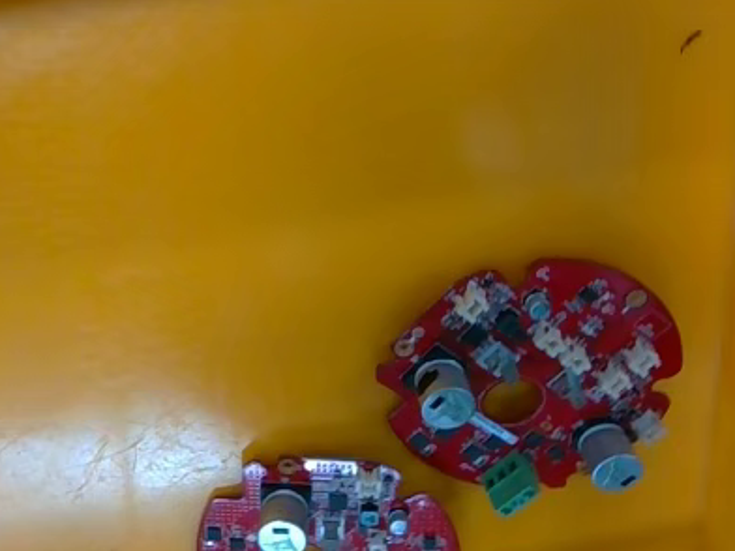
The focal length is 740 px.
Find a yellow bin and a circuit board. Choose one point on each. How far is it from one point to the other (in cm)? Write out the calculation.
Yellow bin: pixel (150, 89), depth ≈ 19.6 cm
Circuit board: pixel (580, 347), depth ≈ 22.2 cm
Offset across the image ≈ 14.5 cm
Depth offset = 22.2 − 19.6 = 2.6 cm
Total distance = √(offset across the image² + depth offset²) = √(14.5² + 2.6²) = 14.7 cm
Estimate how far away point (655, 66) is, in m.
0.205
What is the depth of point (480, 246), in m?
0.222
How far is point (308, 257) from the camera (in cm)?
21.9
